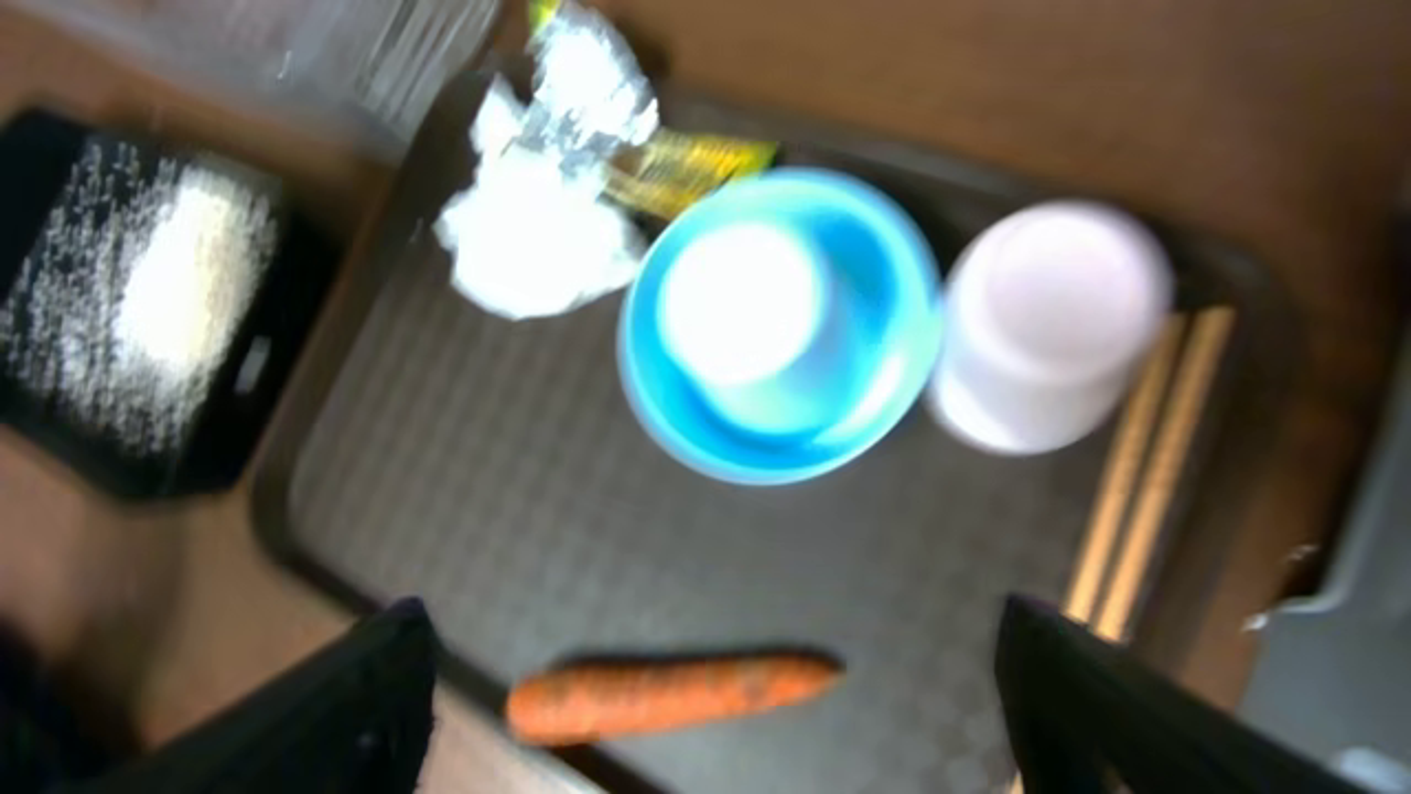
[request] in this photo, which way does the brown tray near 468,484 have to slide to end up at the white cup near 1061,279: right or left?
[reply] right
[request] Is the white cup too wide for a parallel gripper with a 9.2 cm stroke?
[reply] nope
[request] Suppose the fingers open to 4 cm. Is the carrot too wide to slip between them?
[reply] nope
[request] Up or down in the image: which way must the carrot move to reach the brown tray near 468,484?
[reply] up
